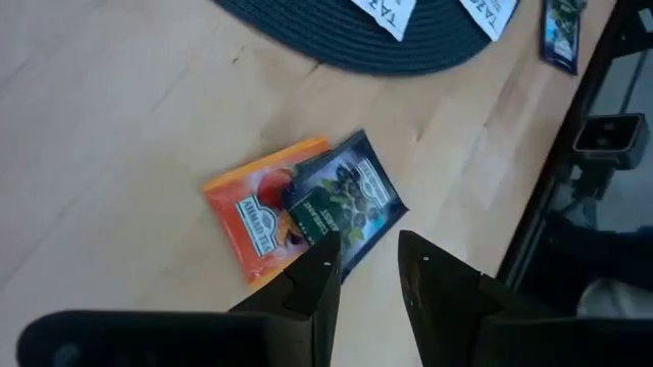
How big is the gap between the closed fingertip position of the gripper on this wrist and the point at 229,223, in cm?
8.6

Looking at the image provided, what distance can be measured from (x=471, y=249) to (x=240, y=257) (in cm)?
19.0

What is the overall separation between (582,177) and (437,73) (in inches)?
7.12

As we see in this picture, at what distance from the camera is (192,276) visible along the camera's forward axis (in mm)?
167

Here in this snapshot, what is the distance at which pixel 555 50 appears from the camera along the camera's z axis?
308 mm

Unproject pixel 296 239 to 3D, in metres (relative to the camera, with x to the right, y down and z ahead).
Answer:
(-0.019, 0.030, 0.187)

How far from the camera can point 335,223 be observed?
191 mm

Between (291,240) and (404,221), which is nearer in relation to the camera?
(291,240)

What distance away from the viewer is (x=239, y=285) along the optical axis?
0.18 meters

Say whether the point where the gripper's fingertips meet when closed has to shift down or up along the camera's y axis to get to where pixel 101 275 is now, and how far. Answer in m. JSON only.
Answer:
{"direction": "down", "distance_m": 0.021}

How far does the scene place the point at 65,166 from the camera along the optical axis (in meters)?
0.14

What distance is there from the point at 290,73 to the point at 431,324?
0.16 m

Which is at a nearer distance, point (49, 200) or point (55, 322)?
point (55, 322)

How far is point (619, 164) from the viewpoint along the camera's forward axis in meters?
0.29

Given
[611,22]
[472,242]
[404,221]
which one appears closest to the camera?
[404,221]

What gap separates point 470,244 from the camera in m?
0.27

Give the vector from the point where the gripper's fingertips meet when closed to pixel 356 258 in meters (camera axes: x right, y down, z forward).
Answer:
(0.006, 0.024, 0.088)

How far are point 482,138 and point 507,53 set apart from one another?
0.266 feet

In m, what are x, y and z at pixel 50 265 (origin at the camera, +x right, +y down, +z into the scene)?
(-0.119, 0.034, 0.139)

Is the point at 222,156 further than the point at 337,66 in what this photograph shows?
No

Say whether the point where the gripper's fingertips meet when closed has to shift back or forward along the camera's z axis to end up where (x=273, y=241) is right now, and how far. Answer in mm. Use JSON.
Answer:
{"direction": "forward", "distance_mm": 72}

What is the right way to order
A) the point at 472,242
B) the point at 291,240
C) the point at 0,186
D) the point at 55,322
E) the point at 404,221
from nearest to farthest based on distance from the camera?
the point at 55,322 < the point at 0,186 < the point at 291,240 < the point at 404,221 < the point at 472,242

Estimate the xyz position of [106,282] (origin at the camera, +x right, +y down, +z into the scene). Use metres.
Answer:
(-0.102, 0.044, 0.149)

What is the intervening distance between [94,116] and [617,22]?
50.9cm

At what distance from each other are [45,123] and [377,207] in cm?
17.1

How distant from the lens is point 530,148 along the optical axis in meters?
0.30

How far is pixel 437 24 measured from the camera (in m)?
0.24
